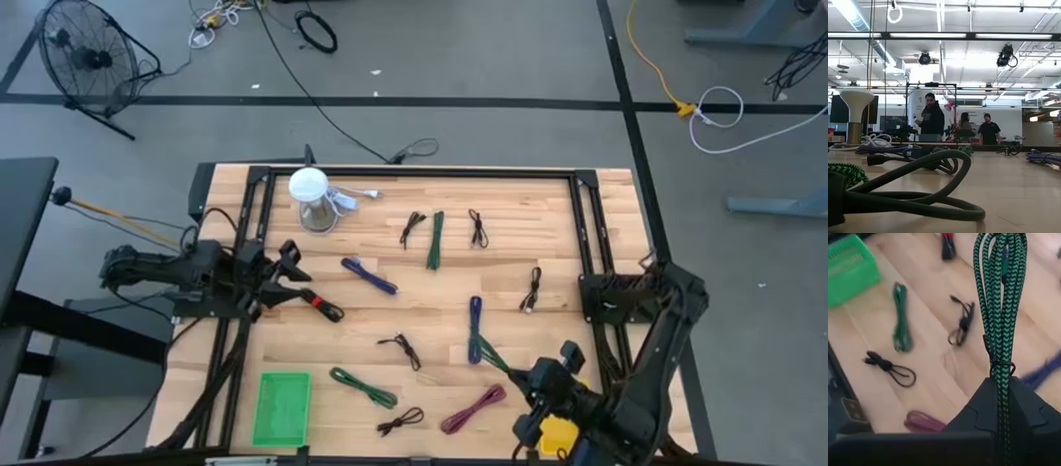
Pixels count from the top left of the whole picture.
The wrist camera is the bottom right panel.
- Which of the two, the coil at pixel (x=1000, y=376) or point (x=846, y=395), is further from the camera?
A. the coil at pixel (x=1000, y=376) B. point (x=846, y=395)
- B
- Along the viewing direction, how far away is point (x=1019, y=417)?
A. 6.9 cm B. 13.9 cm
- A
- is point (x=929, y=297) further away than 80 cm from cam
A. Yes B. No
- B
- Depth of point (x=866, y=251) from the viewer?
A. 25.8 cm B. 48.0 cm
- B
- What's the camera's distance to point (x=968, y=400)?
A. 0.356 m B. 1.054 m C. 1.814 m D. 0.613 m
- A
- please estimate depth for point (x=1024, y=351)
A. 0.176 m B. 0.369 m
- B
